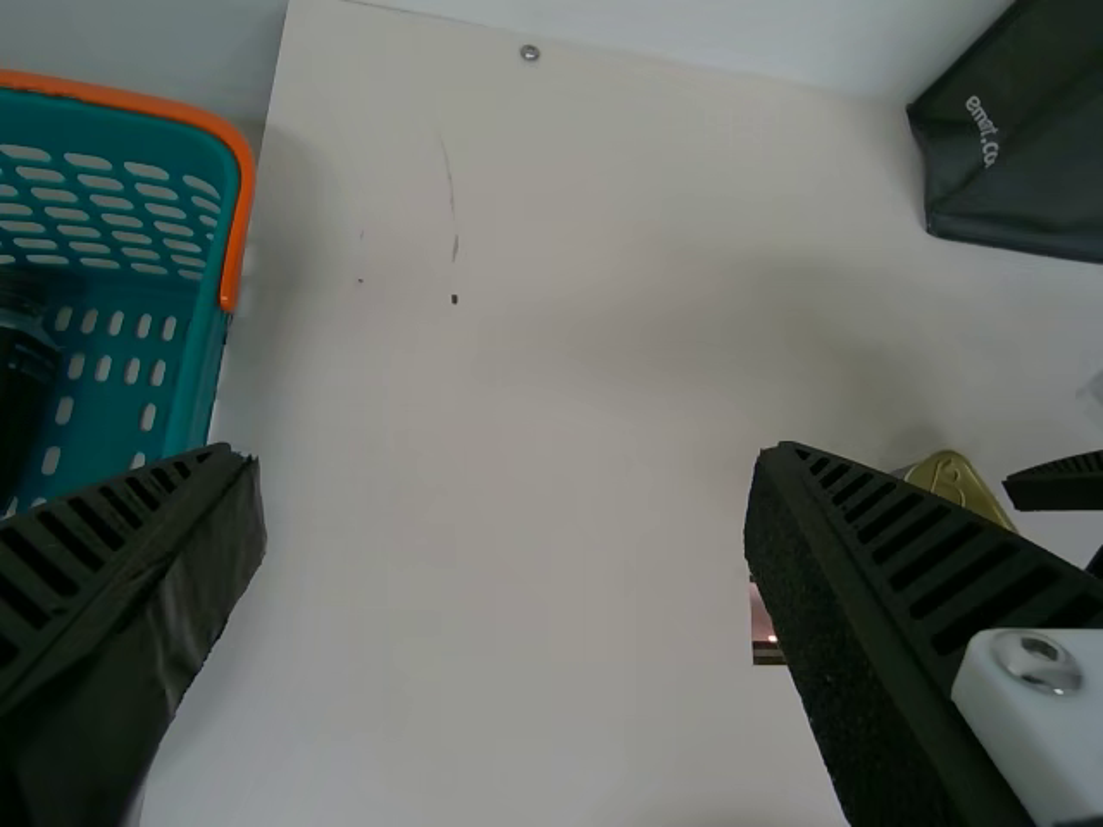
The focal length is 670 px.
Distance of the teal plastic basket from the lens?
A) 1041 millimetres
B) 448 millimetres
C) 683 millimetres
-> B
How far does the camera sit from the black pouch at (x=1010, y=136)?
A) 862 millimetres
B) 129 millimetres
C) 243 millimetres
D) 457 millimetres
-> D
